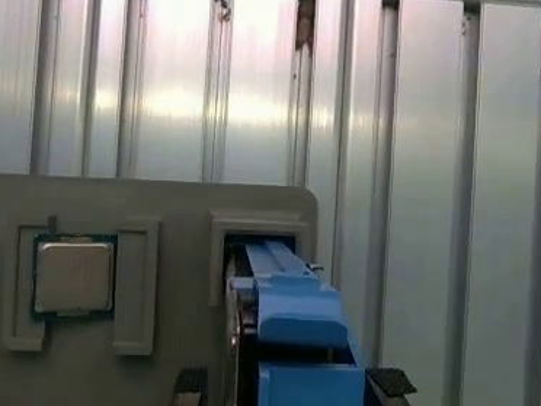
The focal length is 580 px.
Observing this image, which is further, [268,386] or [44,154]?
[44,154]

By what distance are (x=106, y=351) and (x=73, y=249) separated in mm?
48

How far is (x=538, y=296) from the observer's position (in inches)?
11.23

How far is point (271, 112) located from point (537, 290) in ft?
0.51

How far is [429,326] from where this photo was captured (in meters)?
0.28

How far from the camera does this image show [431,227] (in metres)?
0.28

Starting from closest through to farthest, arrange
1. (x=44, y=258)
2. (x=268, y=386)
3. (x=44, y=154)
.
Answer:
1. (x=268, y=386)
2. (x=44, y=258)
3. (x=44, y=154)

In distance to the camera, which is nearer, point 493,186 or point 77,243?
point 77,243

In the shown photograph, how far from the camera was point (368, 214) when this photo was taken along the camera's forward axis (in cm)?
27.6

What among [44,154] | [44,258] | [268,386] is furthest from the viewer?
[44,154]

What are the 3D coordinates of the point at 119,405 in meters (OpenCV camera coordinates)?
(-0.067, 0.090, 0.259)

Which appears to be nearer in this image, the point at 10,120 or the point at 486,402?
the point at 10,120

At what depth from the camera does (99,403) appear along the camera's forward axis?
25.8cm

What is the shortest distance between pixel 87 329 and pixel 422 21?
0.21 meters

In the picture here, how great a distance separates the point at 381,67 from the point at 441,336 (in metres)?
0.13

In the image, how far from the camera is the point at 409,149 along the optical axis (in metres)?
0.28

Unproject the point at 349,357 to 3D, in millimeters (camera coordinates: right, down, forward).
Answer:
(16, 31, 120)

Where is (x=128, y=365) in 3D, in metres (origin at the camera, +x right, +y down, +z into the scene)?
(-0.063, 0.072, 0.258)

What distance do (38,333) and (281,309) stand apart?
0.17 metres

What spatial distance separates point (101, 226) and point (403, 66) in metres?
0.16

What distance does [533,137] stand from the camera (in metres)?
0.28

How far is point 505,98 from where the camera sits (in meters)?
0.28

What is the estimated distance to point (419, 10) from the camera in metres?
0.28
